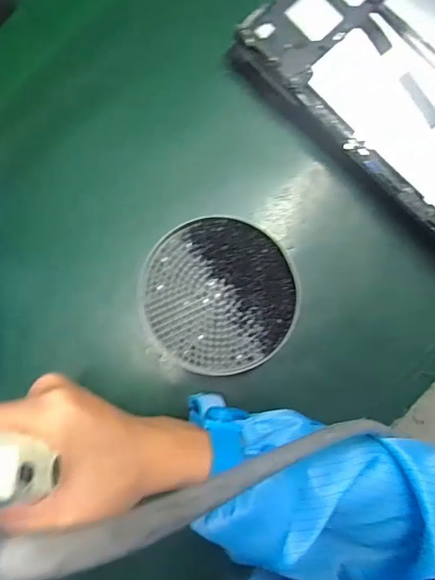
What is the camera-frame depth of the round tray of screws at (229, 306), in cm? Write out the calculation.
Edges: (139, 296), (298, 296)
Real span parallel to the image plane ≈ 11.8 cm
Span in pixels = 298 - 139 = 159 px
Focal length ≈ 470 px
Distance = focal length · real span / span in pixels = 470 · 11.8 / 159 = 34.9 cm
